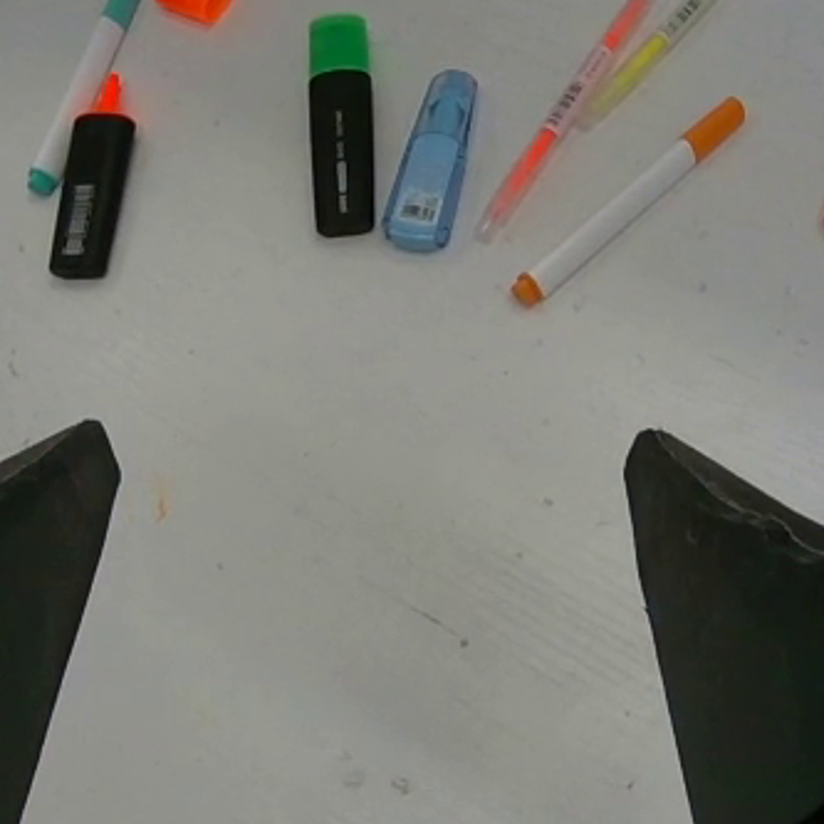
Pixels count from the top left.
How far does the TCP still need to travel forward to reach the level of the translucent blue highlighter? No need to be exact. Reply in plain English.
Answer: Close to 201 mm.
Which way is the translucent blue highlighter from the fingertips, left or right, and how far? No need to be exact. Reply in plain English.
Answer: Maybe 10 mm right.
